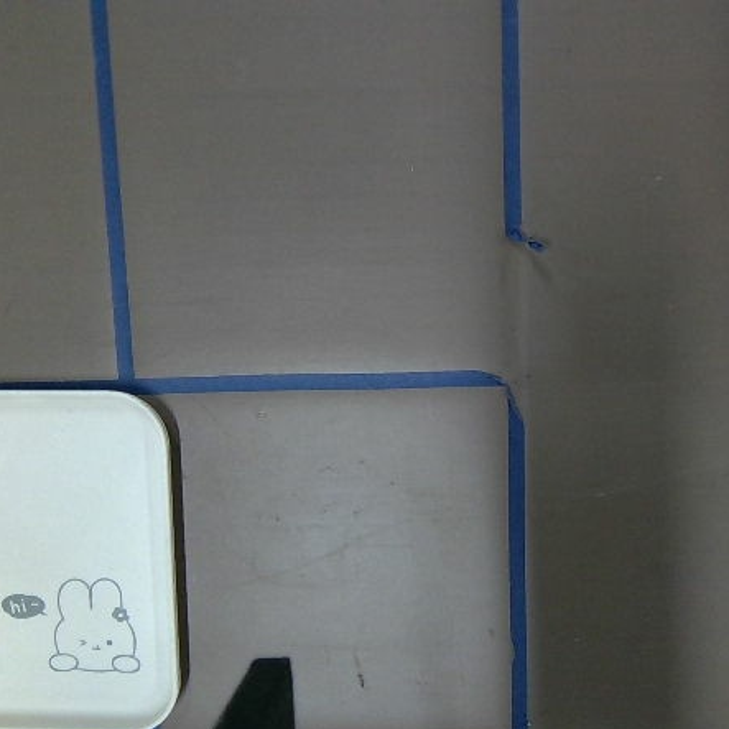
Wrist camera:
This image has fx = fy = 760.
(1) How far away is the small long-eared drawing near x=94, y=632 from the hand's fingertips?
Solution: 42.7 centimeters
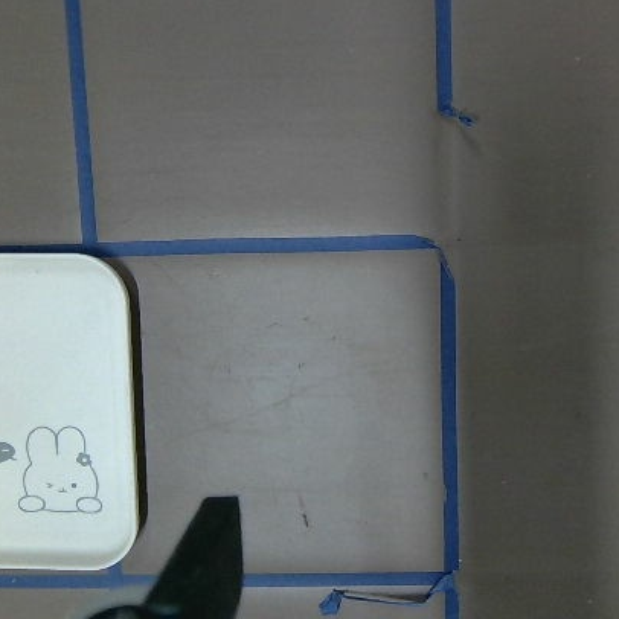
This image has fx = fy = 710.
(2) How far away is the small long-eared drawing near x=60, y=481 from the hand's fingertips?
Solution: 43.1 centimeters
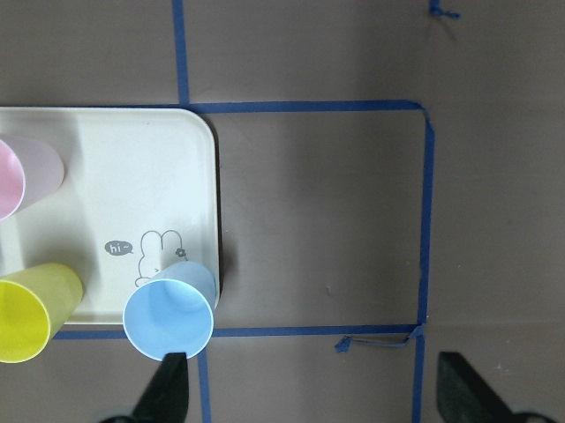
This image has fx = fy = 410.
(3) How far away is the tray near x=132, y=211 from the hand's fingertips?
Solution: 30.8 centimeters
